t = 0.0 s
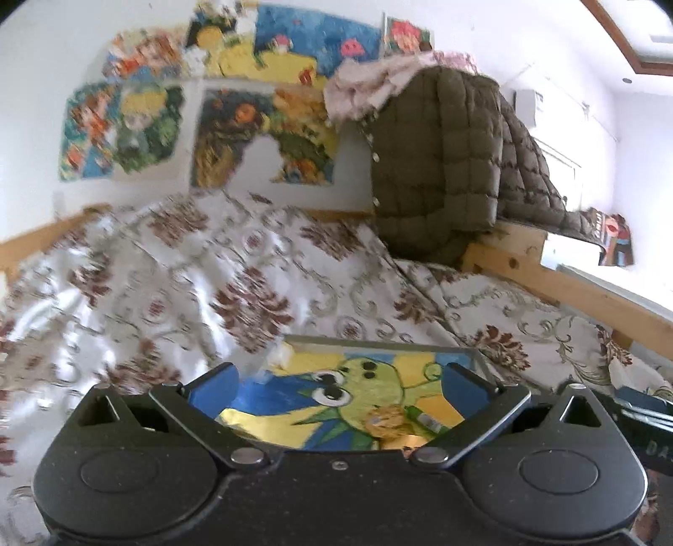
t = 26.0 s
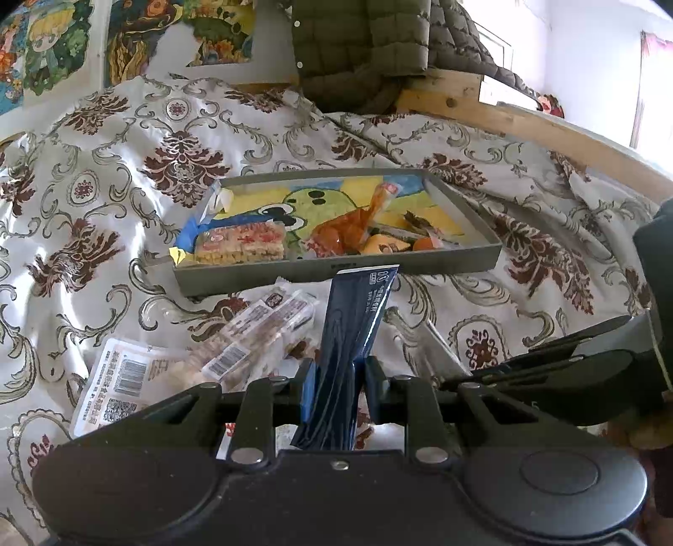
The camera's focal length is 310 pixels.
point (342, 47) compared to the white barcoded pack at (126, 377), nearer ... white barcoded pack at (126, 377)
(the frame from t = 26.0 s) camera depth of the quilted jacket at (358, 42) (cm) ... 64.0
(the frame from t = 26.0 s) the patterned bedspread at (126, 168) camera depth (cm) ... 39.2
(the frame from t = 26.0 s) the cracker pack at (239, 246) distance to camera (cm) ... 30.9
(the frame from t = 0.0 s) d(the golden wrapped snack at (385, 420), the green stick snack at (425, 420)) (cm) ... 5.2
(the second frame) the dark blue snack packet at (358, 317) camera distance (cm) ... 16.6
